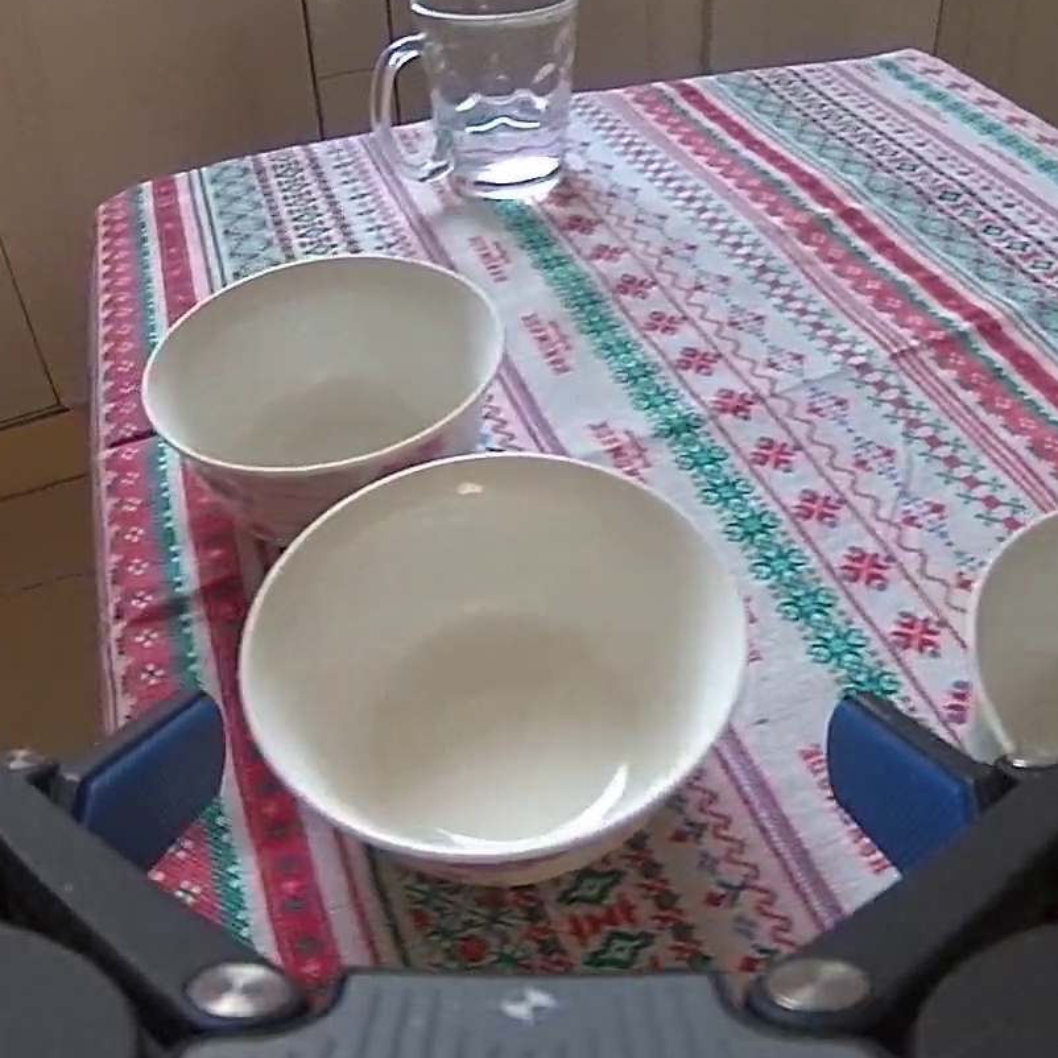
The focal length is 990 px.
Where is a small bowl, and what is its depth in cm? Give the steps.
Pixel: (322, 376)
Endpoints: (179, 453), (487, 299)
Span in pixels = √((487 − 179)² + (453 − 299)²) = 344 px
True span ≈ 10.7 cm
Distance from the camera = focal length × true span ÷ span in pixels = 990 × 10.7 ÷ 344 = 30.8 cm
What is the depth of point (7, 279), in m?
0.949
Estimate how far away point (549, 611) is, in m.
0.256
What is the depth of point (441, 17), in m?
0.398
